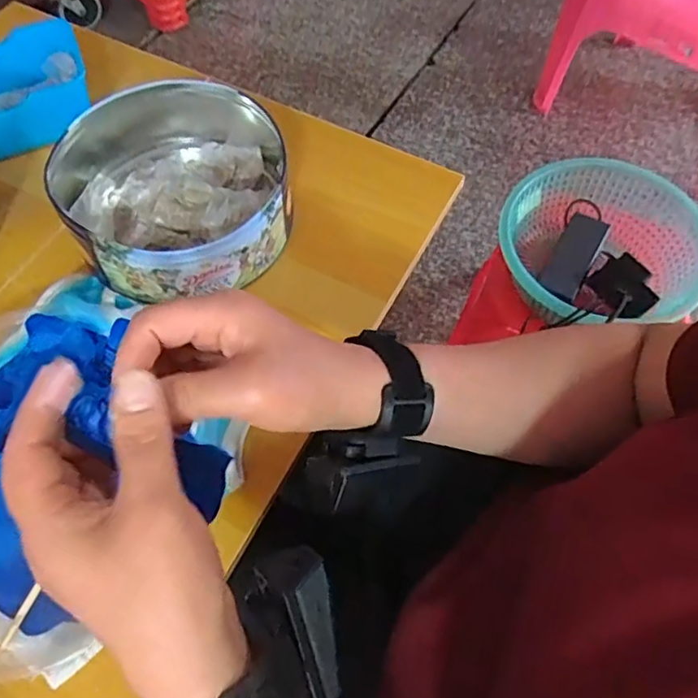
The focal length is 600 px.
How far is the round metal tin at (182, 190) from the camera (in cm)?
51.4
